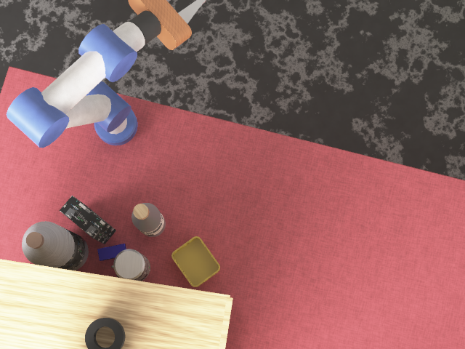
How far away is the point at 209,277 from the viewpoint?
1.67 meters

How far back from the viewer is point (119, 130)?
1702mm

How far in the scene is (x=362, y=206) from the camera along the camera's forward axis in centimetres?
172.8

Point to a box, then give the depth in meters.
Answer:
[87, 220], 1.561 meters

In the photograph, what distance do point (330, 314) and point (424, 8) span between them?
137.5 cm

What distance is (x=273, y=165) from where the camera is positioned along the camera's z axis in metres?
1.74

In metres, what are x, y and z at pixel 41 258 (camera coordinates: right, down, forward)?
(-0.368, 0.162, 1.449)

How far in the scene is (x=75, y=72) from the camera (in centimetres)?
135.2

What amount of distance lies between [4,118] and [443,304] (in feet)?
3.59

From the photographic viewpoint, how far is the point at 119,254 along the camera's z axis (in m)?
1.59

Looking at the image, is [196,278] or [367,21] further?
[367,21]

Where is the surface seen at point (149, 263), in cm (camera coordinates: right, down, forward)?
(-18.6, 19.9, 168.3)

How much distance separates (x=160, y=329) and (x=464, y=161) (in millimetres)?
1671

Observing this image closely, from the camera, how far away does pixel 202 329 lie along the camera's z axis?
3.770ft

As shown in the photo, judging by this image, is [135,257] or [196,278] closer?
[135,257]

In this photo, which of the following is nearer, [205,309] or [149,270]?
[205,309]

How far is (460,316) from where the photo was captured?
168.6 centimetres

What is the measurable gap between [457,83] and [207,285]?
133.5cm
